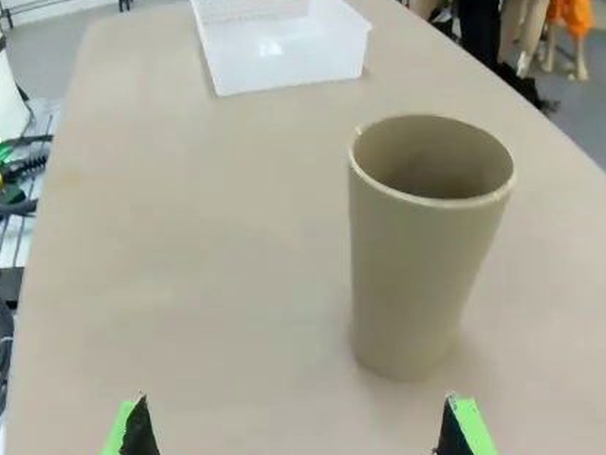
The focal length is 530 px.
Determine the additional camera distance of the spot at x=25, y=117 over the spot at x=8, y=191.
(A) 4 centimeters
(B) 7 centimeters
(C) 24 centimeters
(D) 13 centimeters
(D)
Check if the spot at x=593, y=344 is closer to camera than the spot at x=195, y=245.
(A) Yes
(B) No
(A)
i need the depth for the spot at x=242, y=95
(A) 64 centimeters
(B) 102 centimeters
(A)
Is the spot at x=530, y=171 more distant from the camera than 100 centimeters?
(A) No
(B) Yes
(A)
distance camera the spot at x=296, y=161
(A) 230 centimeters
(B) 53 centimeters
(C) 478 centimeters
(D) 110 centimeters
(B)
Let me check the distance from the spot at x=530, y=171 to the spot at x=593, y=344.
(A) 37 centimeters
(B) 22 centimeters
(B)
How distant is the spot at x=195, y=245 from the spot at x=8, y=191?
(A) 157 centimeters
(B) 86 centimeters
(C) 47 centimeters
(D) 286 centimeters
(C)
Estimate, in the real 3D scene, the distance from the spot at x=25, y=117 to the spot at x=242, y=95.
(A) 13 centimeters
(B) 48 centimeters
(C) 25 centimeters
(B)
